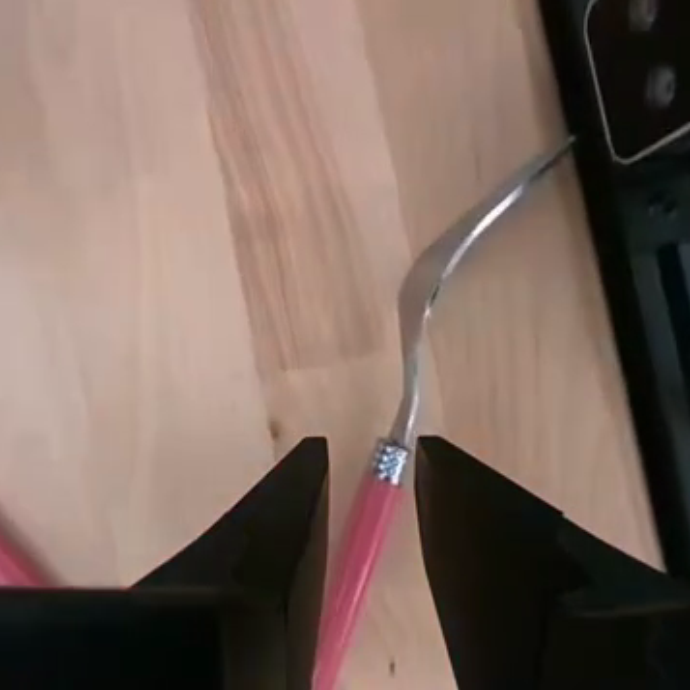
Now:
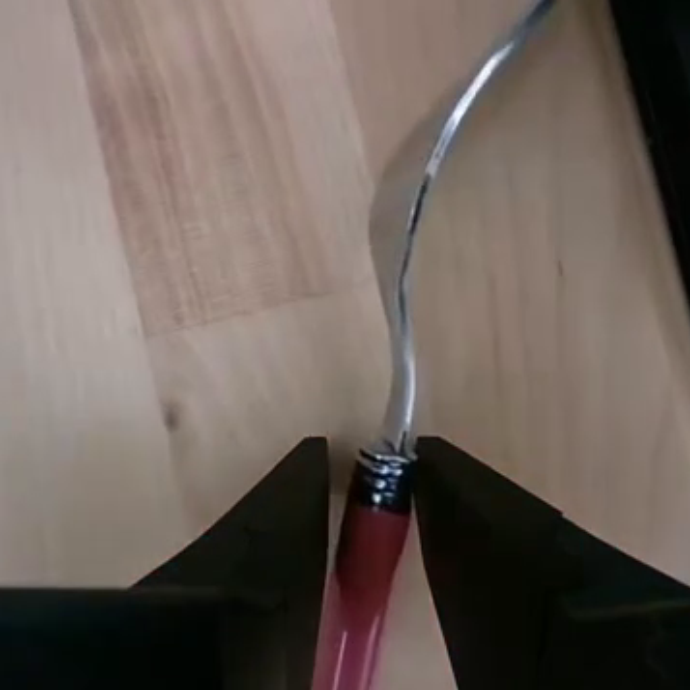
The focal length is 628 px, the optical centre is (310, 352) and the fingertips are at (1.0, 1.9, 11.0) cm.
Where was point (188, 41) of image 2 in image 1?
[300, 189]
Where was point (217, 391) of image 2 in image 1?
[307, 413]
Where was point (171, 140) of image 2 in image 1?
[284, 250]
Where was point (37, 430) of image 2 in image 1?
[180, 434]
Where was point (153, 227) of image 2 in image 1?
[268, 305]
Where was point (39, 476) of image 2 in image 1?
[181, 465]
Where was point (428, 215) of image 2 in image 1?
[445, 299]
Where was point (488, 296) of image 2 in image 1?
[487, 360]
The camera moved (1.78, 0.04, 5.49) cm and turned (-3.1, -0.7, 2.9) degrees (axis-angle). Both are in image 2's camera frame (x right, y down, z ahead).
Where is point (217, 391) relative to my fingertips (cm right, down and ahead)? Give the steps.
In image 1: (307, 413)
Lens distortion: small
With the camera's turn undone = (307, 413) rotated by (3.1, 0.7, -2.9) degrees = (317, 379)
Disparity in x = 317 − 217 = 100 px
Pixels from centre = 317 − 310 = 7 px
Depth = (focal length × move right − pixels from centre × move ahead) ÷ disparity = (628 × 1.78 − 7 × 5.49) ÷ 100 = (1117.84 − 38.43) ÷ 100 = 1079.41 ÷ 100 = 10.8 cm
Right of the camera = (x − centre x) × depth ÷ focal length = (217 − 310) × 10.8 ÷ 628 = -1.6 cm
Down from the camera = (y − centre y) × depth ÷ focal length = (391 − 352) × 10.8 ÷ 628 = 0.7 cm
Offset = (right, down, depth) − fingertips = (-1.6, 0.7, 10.8) − (1.0, 1.9, 11.0) = (-2.6, -1.2, -0.2) cm
Would the fingertips close on that exact spot? maybe
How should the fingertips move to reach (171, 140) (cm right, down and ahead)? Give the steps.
In image 1: (284, 250)
Lens distortion: small
With the camera's turn undone = (284, 250) rotated by (3.1, 0.7, -2.9) degrees = (285, 216)
Disparity in x = 285 − 171 = 114 px
Pixels from centre = 285 − 310 = -25 px
Depth = (focal length × move right − pixels from centre × move ahead) ÷ disparity = (628 × 1.78 − (-25) × 5.49) ÷ 114 = (1117.84 − (-137.25)) ÷ 114 = 1255.09 ÷ 114 = 11.0 cm
Right of the camera = (x − centre x) × depth ÷ focal length = (171 − 310) × 11.0 ÷ 628 = -2.4 cm
Down from the camera = (y − centre y) × depth ÷ focal length = (140 − 352) × 11.0 ÷ 628 = -3.7 cm
Offset = (right, down, depth) − fingertips = (-2.4, -3.7, 11.0) − (1.0, 1.9, 11.0) = (-3.4, -5.6, 0.0) cm
Would the fingertips close on that exact spot? no
